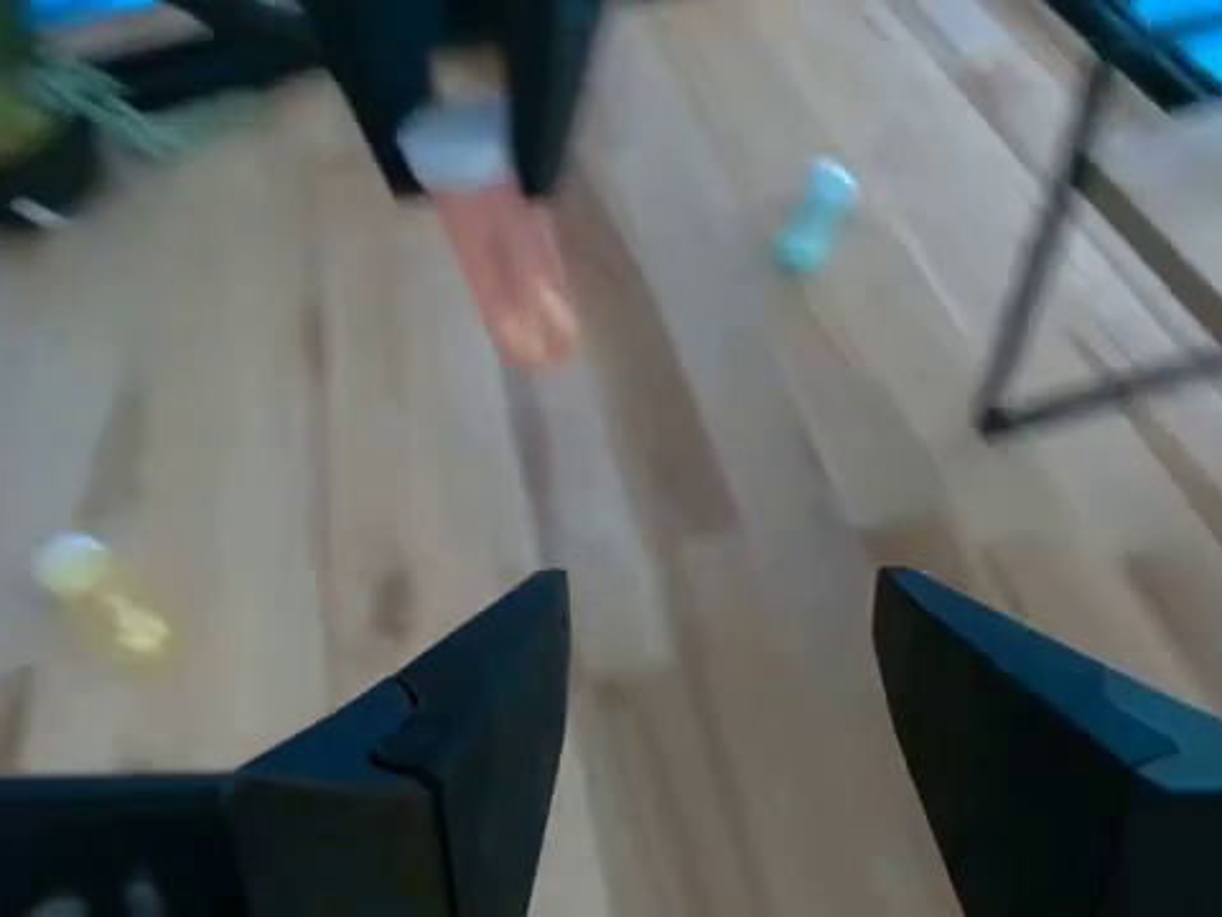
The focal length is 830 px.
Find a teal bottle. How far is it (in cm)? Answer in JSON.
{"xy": [815, 212], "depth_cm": 43.7}
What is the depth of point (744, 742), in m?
0.31
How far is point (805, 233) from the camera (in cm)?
43.4
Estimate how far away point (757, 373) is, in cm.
40.1
